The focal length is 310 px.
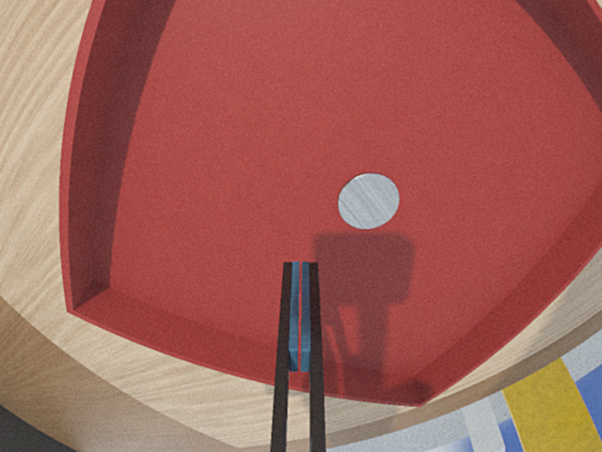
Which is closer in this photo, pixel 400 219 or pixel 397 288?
pixel 400 219

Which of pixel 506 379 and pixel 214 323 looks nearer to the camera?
pixel 214 323

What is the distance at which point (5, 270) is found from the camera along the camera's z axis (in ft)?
0.501

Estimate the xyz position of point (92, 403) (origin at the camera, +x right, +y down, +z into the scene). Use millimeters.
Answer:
(-252, 214, 273)

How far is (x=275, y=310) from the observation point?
161 millimetres

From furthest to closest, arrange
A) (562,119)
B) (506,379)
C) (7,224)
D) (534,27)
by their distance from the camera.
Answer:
(506,379) → (7,224) → (562,119) → (534,27)

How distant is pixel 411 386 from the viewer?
201mm

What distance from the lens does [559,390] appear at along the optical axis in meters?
1.453

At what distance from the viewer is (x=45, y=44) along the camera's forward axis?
3.26 inches

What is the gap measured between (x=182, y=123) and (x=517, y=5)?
13.9 cm

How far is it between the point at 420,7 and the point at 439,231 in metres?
0.096

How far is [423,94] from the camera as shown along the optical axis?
0.330ft

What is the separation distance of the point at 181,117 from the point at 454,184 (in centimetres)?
11.3

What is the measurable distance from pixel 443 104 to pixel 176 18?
0.101m

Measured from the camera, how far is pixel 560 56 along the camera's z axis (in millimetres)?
86

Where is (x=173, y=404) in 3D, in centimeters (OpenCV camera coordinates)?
(-12.2, 17.0, 24.6)

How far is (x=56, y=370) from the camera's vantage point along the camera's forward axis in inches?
9.13
